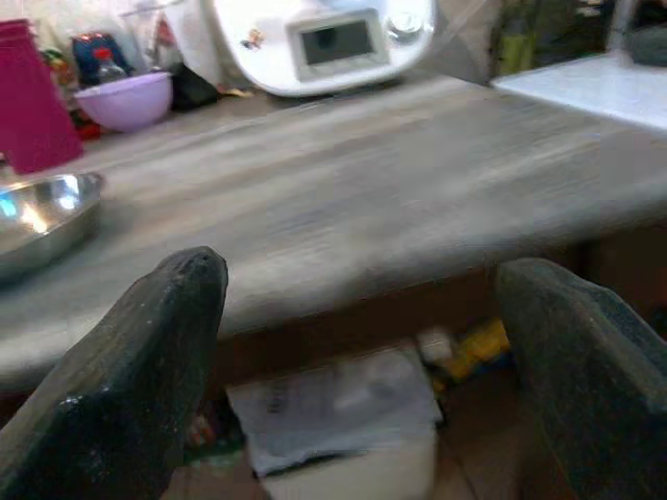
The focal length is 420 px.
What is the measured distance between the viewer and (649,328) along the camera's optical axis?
0.218 feet

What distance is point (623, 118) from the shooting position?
0.348m

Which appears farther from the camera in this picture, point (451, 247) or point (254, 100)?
point (254, 100)

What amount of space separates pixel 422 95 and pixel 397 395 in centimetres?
46.7

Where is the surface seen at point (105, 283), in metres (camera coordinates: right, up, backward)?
(-0.136, -0.025, -0.252)

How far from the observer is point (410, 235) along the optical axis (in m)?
0.236

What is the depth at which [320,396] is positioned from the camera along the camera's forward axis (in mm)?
710

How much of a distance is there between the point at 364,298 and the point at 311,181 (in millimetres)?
137

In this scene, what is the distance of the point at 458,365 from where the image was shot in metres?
0.807

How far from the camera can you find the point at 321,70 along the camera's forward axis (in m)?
0.549

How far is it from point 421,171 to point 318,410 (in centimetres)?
50.6

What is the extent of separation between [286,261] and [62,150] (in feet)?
1.485

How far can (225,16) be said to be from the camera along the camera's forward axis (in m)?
0.567

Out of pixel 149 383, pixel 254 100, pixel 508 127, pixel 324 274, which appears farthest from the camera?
pixel 254 100

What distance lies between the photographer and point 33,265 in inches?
10.43

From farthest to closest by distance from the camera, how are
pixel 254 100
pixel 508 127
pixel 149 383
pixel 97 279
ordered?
pixel 254 100
pixel 508 127
pixel 97 279
pixel 149 383

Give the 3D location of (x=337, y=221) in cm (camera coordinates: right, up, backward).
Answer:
(0.2, 1.3, -26.7)

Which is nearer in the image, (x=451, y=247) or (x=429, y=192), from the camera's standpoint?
(x=451, y=247)

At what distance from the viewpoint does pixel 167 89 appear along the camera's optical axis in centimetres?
64.4

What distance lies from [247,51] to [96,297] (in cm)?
42.3

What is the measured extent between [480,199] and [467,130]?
0.134m

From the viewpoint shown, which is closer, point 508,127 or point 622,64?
point 508,127

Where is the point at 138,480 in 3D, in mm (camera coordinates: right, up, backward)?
(-30, -36, -64)
